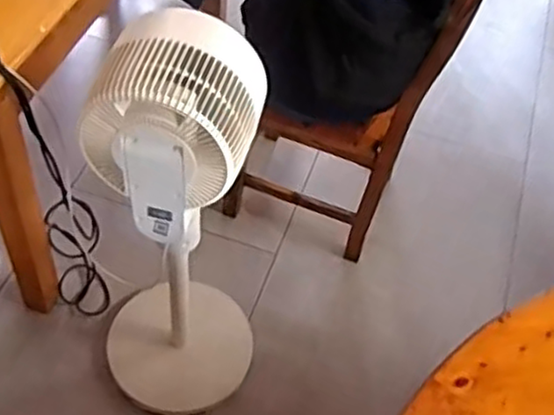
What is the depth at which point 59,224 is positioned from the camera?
170.1 cm

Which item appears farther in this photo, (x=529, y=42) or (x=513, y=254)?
(x=529, y=42)

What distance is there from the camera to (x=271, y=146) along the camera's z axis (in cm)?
214.4

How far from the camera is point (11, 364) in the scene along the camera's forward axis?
5.372 ft

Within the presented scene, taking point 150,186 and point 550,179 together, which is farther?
point 550,179

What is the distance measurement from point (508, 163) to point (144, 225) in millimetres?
1276

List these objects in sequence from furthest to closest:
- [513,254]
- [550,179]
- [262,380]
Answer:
[550,179]
[513,254]
[262,380]

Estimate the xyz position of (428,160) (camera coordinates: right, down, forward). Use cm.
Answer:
(45.0, -14.1, 211.0)

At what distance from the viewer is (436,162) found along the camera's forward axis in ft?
6.886

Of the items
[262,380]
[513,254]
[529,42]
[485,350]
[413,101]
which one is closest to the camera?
[485,350]

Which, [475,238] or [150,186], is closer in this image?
[150,186]

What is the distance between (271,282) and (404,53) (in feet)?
2.476

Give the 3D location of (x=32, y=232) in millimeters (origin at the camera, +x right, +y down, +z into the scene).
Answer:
(-516, 54, 1478)

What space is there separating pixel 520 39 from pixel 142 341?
1846 millimetres

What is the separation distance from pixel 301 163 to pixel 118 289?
2.180 feet

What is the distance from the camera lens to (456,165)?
208.8cm

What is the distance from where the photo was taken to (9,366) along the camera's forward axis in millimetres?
1634

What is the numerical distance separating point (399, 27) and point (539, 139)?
4.091 ft

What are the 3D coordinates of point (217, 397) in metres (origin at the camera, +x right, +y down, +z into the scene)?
(-0.136, 0.433, 1.606)

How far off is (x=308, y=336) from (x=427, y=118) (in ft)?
3.125

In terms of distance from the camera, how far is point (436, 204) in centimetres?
207.2

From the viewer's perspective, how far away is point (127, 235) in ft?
6.592

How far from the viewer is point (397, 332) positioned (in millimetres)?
1735
